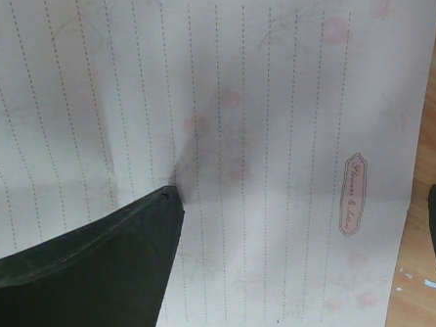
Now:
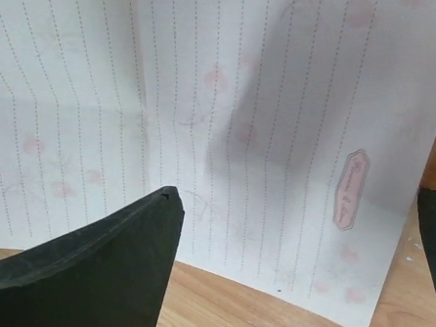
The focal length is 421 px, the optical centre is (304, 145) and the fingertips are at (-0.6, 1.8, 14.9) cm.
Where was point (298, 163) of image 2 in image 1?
[298, 183]
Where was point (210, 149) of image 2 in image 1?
[200, 197]
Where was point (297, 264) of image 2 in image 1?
[306, 289]
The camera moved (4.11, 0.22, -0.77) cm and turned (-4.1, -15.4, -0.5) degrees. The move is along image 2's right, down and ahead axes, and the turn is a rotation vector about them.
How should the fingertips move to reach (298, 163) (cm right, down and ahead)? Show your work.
In image 1: (298, 183)
Lens distortion: small
With the camera's turn undone = (298, 183) rotated by (4.1, 15.4, 0.5) degrees = (413, 154)
Parallax in x = 413 − 298 = 115 px
Pixels from centre = 413 − 304 = 109 px
Depth = (focal length × move right − pixels from centre × move ahead) / parallax = (421 × 4.11 − 109 × (-0.77)) / 115 = (1730.31 − (-83.93)) / 115 = 1814.24 / 115 = 15.8 cm
Right of the camera = (x − centre x) × depth / focal length = (298 − 304) × 15.8 / 421 = -0.2 cm
Down from the camera = (y − centre y) × depth / focal length = (163 − 145) × 15.8 / 421 = 0.7 cm
Offset = (right, down, depth) − fingertips = (-0.2, 0.7, 15.8) − (-0.6, 1.8, 14.9) = (0.4, -1.1, 0.9) cm
If I closed now, would that point be between the fingertips? maybe
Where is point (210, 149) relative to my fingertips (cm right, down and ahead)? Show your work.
In image 1: (200, 197)
Lens distortion: small
With the camera's turn undone = (200, 197) rotated by (4.1, 15.4, 0.5) degrees = (315, 165)
Parallax in x = 315 − 210 = 105 px
Pixels from centre = 315 − 304 = 11 px
Depth = (focal length × move right − pixels from centre × move ahead) / parallax = (421 × 4.11 − 11 × (-0.77)) / 105 = (1730.31 − (-8.47)) / 105 = 1738.78 / 105 = 16.6 cm
Right of the camera = (x − centre x) × depth / focal length = (210 − 304) × 16.6 / 421 = -3.7 cm
Down from the camera = (y − centre y) × depth / focal length = (149 − 145) × 16.6 / 421 = 0.2 cm
Offset = (right, down, depth) − fingertips = (-3.7, 0.2, 16.6) − (-0.6, 1.8, 14.9) = (-3.1, -1.6, 1.7) cm
If I closed now, would that point be between the fingertips? no
